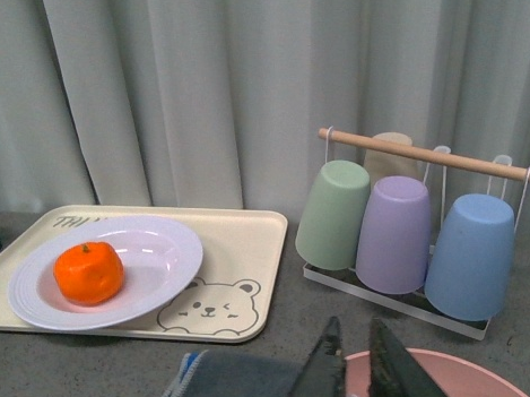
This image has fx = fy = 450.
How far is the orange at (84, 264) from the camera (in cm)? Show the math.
True size ~ 7.3 cm
Opposite edges: (75, 245), (103, 301)
Size in the image = sqrt((103 - 75)**2 + (301 - 245)**2) = 63 px
Depth = focal length * true size / size in the image = 450 * 7.3 / 63 = 52.1 cm
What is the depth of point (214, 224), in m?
0.693
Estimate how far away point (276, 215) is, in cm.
69.7
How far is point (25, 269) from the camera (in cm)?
54.3
